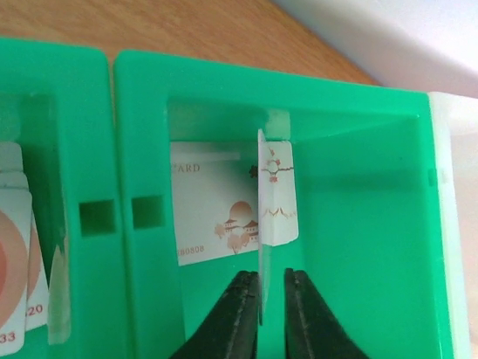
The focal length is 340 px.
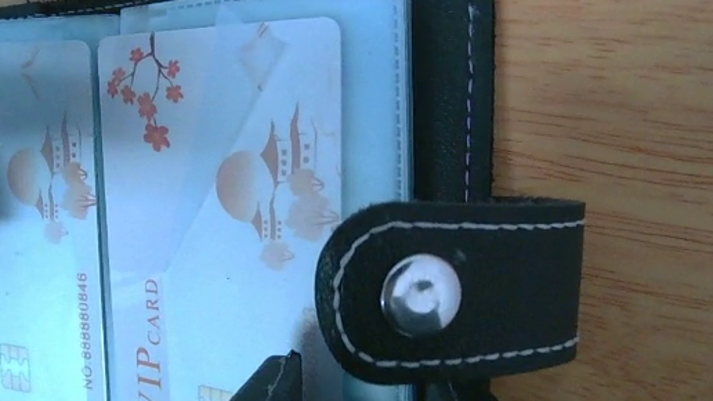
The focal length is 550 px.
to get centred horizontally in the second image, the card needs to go right.
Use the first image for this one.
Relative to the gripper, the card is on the left.
